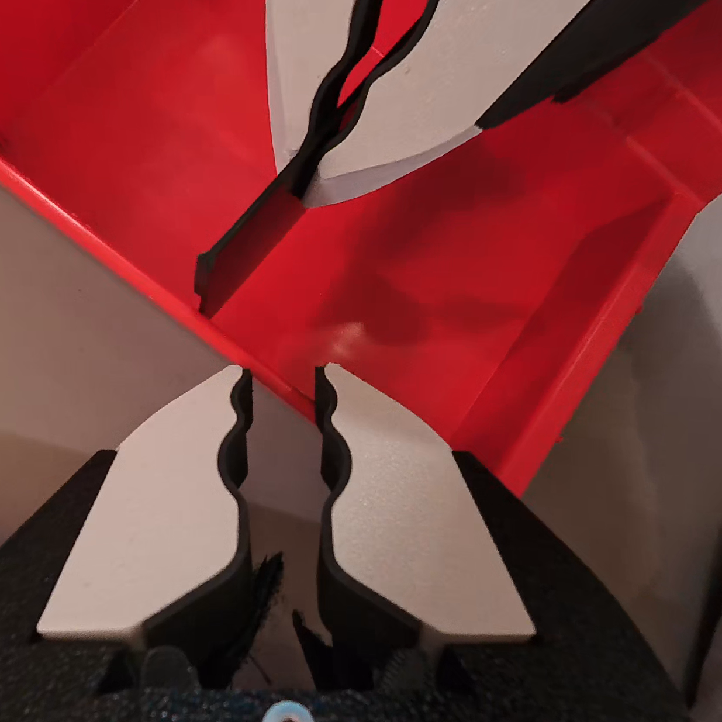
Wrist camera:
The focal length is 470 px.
The spot at pixel (226, 7) and the thin black divider plate at (239, 239) sit about 20 cm from each other.
The estimated depth of the thin black divider plate at (239, 239) from the camera is 13 cm.
From the viewpoint of this photo, the red plastic bin at (86, 87) is 22 cm away.
Comparing how far the spot at pixel (226, 7) and the spot at pixel (420, 111) are from the camera, the farther is the spot at pixel (226, 7).
The photo places the spot at pixel (44, 44) at a depth of 20 cm.
